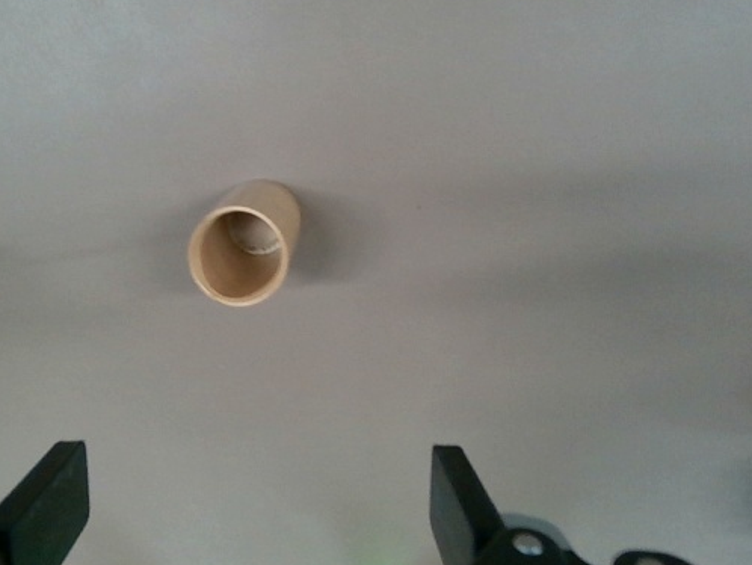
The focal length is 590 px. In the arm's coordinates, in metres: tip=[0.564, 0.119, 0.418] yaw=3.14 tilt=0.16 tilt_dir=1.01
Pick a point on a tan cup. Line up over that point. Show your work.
Tan cup: at (242, 245)
Spot straight below the gripper: (325, 197)
Offset right in the image ≈ -0.078 m
Offset up in the image ≈ -0.040 m
Image right, in the arm's axes = (cos(yaw), sin(yaw)) = (cos(3.14), sin(3.14)) = (-1.000, 0.002)
Image up, in the arm's axes = (-sin(yaw), cos(yaw)) = (-0.002, -1.000)
Move = offset right * image right + offset up * image up = -0.078 * (-1.000, 0.002) + (-0.040) * (-0.002, -1.000) = (0.078, 0.040) m
New position = tip + move = (0.564, 0.119) + (0.078, 0.040) = (0.642, 0.159) m
Distance to move = sqrt(0.078^2 + 0.040^2) = 0.088 m
Lined up before the move (within 0.02 m)? 0.088 >= 0.02, so no
